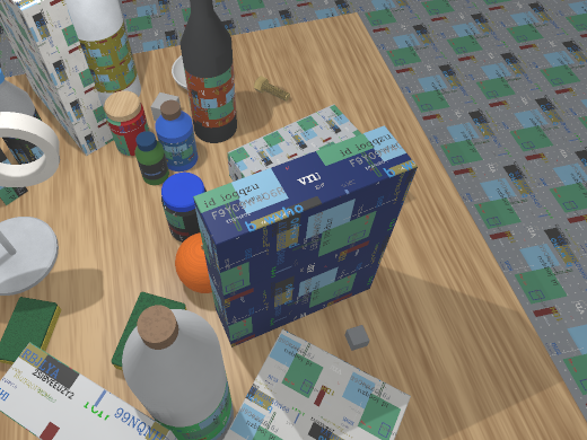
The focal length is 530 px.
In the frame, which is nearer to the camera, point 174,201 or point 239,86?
point 174,201

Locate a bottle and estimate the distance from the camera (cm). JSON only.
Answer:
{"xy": [180, 376], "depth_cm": 42.6}

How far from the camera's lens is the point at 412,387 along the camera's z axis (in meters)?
0.696

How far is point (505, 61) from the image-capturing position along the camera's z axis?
7.761ft

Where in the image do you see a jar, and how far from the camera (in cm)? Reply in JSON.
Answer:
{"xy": [125, 120], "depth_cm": 79.2}

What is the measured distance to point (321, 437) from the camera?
60.0 centimetres

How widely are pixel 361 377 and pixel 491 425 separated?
0.172 meters

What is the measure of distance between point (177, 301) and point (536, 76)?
2.108 metres

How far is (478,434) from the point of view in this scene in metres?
0.672

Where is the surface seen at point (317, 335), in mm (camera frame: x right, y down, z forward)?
(30, 154, 723)

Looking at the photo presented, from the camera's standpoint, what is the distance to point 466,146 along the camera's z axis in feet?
6.918

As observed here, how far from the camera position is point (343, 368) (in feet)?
2.102

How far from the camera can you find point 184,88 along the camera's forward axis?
0.933 metres

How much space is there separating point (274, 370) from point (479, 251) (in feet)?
1.176

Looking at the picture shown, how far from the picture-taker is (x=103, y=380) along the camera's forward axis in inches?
26.47

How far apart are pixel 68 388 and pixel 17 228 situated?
398 mm

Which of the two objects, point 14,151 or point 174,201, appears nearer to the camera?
point 174,201

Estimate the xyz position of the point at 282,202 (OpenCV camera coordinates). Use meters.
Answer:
(-0.011, -0.017, 0.495)

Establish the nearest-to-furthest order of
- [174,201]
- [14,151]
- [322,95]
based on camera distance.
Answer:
[174,201]
[14,151]
[322,95]
